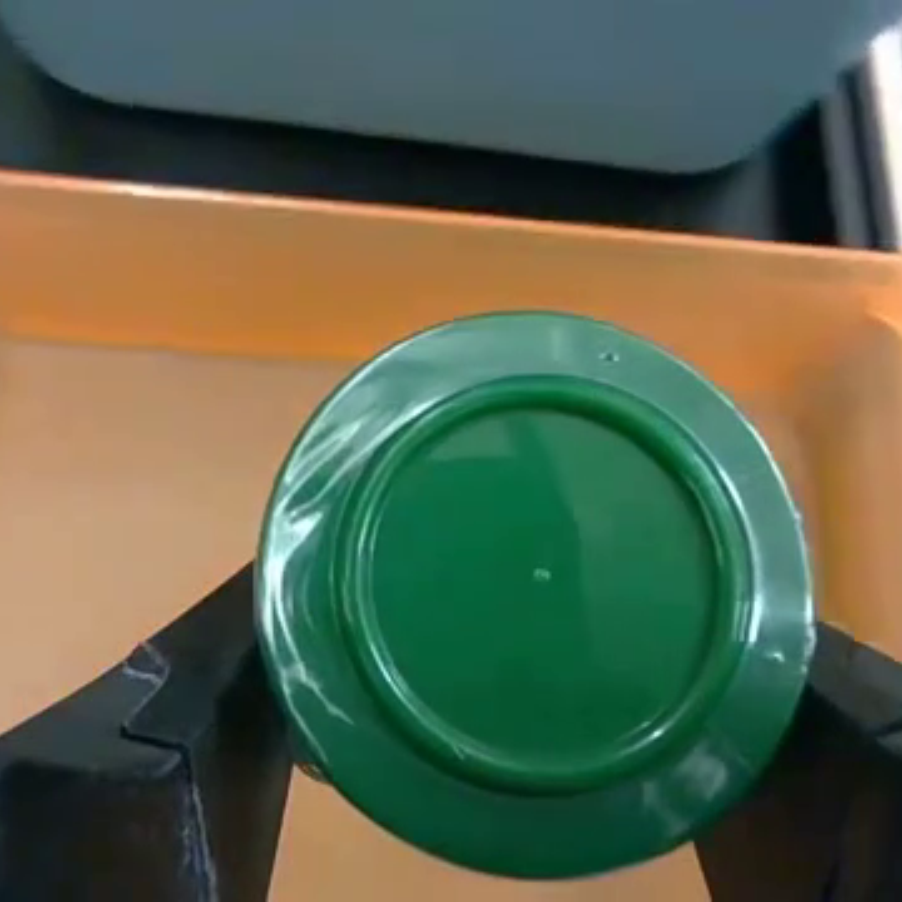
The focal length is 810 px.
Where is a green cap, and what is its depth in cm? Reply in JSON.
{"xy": [539, 612], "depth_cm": 6.4}
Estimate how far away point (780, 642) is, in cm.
6.4
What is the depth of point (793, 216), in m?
0.256
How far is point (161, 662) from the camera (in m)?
0.071
